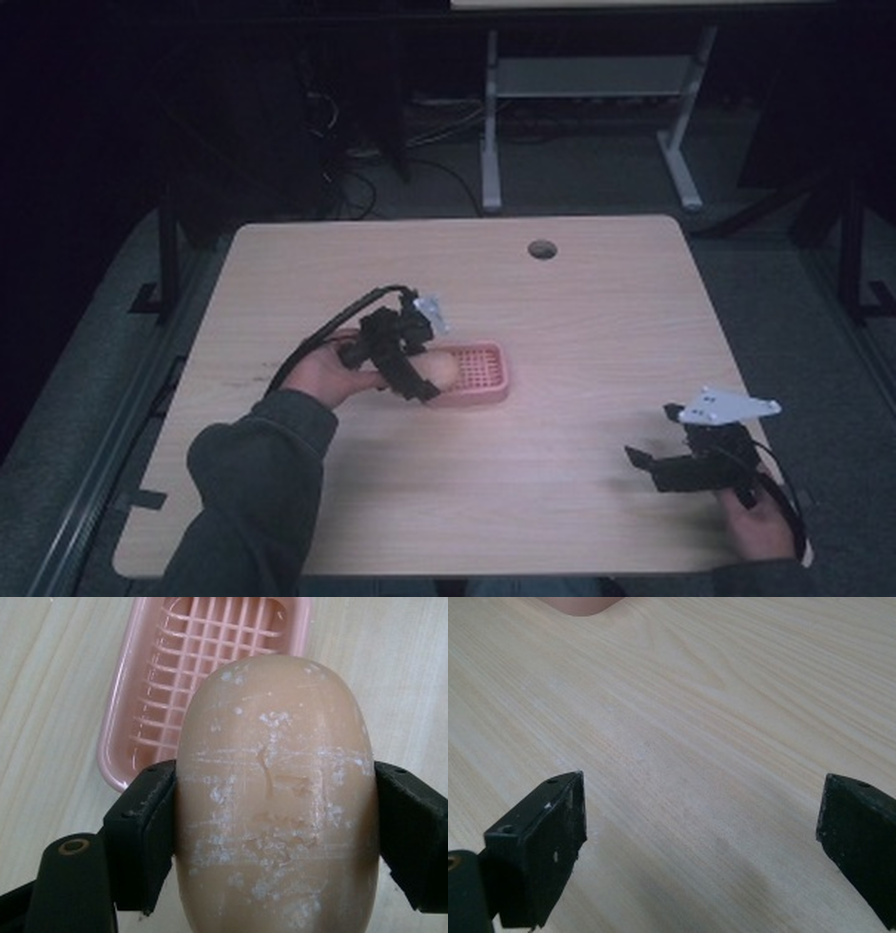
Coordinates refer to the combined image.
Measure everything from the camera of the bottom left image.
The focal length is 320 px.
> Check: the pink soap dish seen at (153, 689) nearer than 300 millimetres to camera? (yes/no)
yes
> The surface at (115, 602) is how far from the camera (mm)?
Looks like 191 millimetres.
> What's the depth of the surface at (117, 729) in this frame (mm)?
Approximately 155 millimetres.
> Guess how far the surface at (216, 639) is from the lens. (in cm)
Estimated at 17.3 centimetres.
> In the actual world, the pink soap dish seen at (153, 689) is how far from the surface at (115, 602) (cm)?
6.7 centimetres
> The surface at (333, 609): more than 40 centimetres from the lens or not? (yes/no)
no
